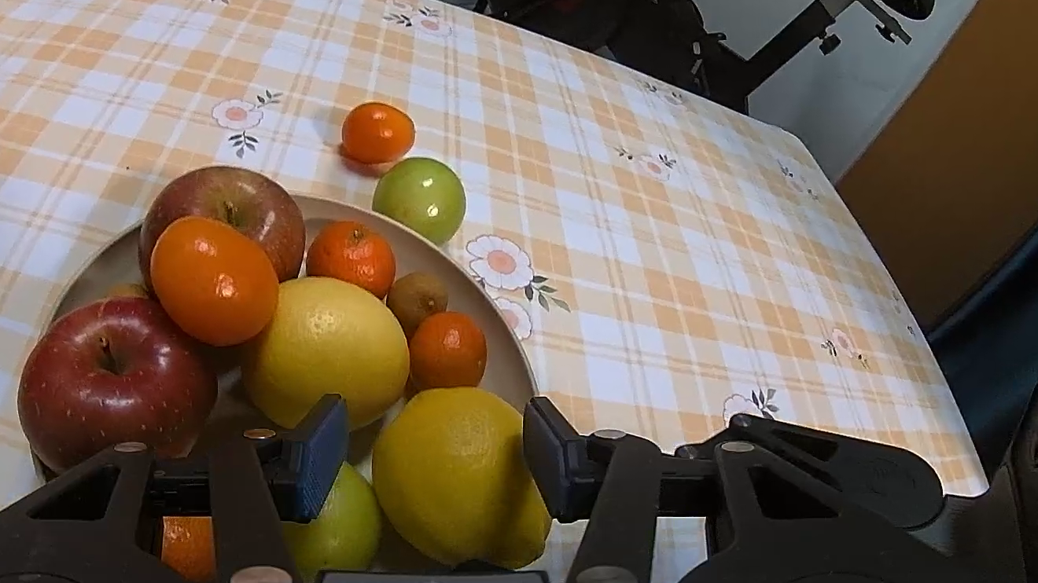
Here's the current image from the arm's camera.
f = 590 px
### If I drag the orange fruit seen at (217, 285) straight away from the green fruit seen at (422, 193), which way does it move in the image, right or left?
left

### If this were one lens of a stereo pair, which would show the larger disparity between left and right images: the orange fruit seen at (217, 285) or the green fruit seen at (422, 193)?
the orange fruit

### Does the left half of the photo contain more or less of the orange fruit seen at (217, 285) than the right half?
more

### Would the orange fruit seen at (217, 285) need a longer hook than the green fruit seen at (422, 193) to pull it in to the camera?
no

